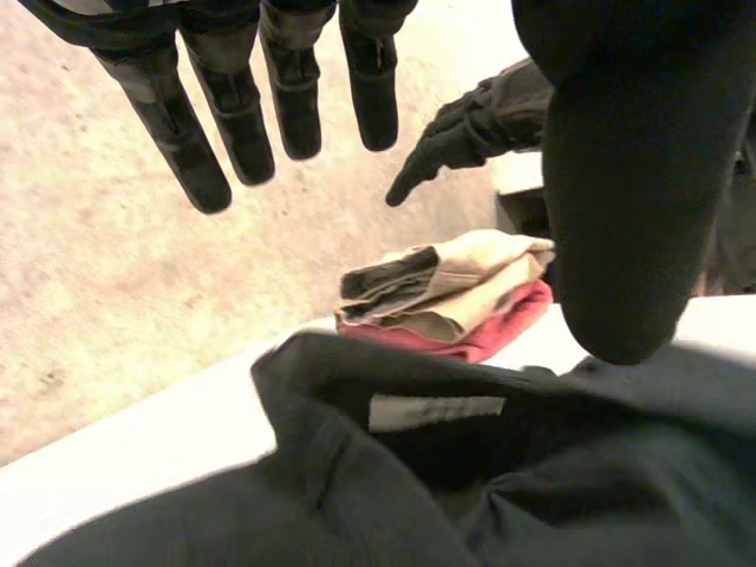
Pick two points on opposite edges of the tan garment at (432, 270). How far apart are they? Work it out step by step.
Physical size ≈ 23.2 cm
Opposite edges: (338, 306), (525, 236)
Size in the image = √((525 − 338)² + (306 − 236)²) = 200 px
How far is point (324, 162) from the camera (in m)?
0.956
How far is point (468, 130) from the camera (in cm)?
25.4
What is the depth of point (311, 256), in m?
0.910
